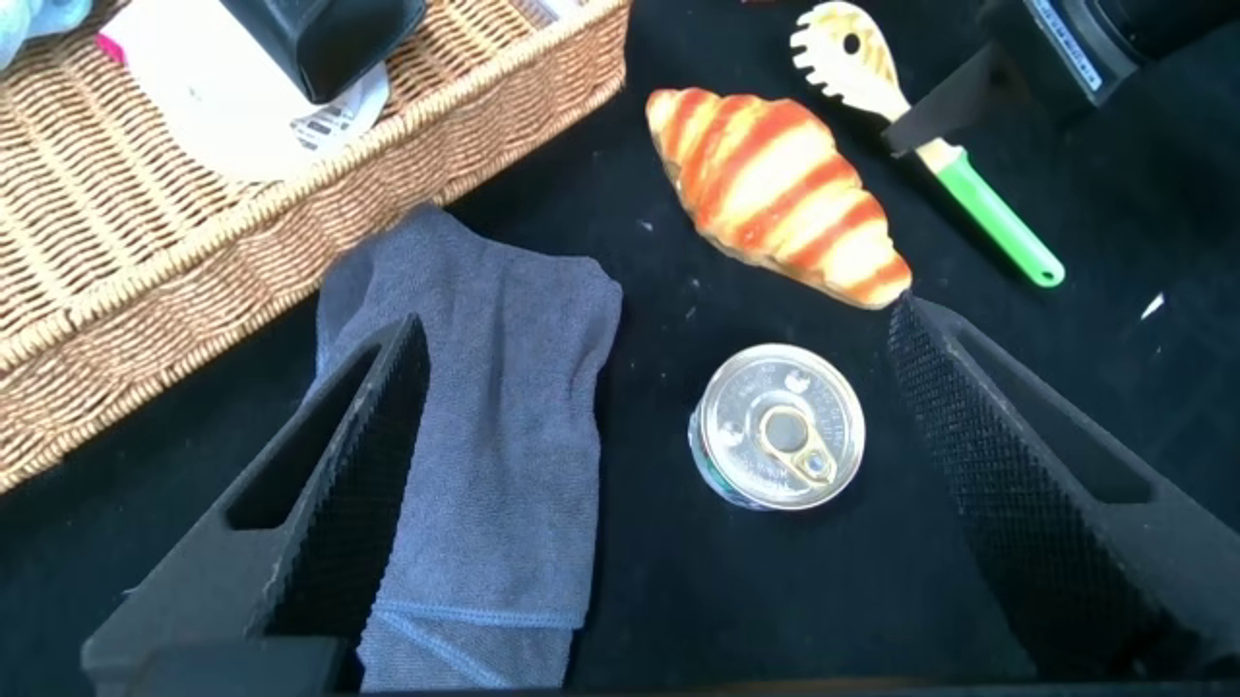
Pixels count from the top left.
> If the can at 777,423 tows the small white label at 1074,51 behind it, which way is the pair heading in the image, right or left?
Left.
> Would it be a mistake to describe the croissant at 777,202 as being to the right of the small white label at 1074,51 in this photo?
Yes.
> If the picture loses rows of pixels from its bottom, does the small white label at 1074,51 outlast the can at 777,423?
Yes.
